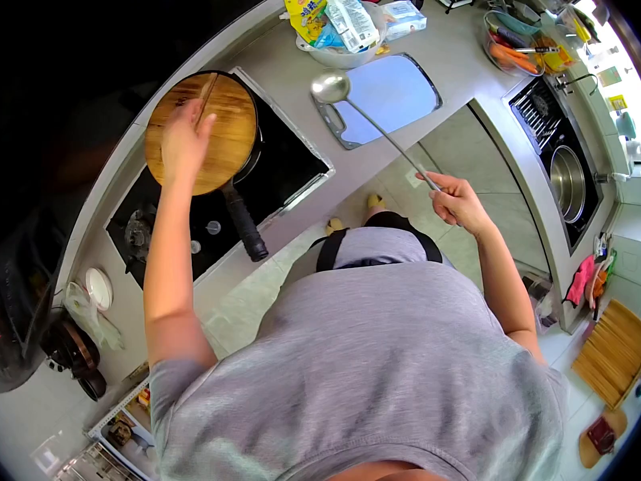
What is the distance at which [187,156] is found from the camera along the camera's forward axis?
0.31 metres

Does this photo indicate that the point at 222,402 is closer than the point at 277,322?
Yes

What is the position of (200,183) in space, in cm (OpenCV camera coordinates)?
(-27.5, -13.2, 51.0)

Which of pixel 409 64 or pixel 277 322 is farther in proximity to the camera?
pixel 409 64

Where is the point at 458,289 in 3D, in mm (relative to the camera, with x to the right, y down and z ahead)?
(142, 50, 222)

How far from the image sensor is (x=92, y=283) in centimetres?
71.9

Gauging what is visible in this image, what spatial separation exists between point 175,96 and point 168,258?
438 mm

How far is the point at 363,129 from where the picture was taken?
60.4 cm

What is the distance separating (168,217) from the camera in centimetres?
31.1

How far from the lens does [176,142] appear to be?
299 millimetres

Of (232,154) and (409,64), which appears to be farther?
(409,64)

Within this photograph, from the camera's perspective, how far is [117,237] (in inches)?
27.30

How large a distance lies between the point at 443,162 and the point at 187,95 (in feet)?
3.78

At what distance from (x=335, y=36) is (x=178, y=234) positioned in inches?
24.12

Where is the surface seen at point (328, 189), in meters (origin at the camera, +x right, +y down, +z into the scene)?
(0.021, -0.132, 0.623)

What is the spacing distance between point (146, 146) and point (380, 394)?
0.68 metres

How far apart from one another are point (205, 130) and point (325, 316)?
326mm

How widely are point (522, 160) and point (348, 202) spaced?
39.33 inches

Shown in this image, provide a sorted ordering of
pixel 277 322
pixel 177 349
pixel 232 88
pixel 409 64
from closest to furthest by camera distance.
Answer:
pixel 277 322 < pixel 177 349 < pixel 232 88 < pixel 409 64

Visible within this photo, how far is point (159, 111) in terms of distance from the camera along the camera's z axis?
18.25 inches

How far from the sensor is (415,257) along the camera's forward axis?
0.35 m

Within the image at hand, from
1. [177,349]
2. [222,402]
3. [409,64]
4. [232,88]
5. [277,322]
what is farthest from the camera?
[409,64]

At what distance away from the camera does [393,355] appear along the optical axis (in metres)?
0.18
